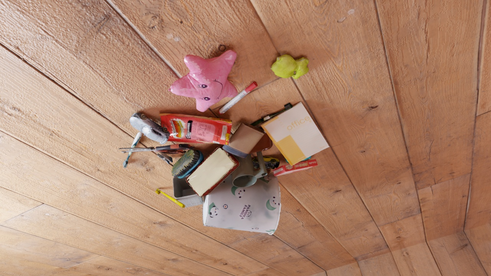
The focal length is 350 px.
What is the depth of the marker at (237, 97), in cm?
98.7
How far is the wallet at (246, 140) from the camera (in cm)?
110.2
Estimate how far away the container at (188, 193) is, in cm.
129.6
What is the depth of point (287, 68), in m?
0.90
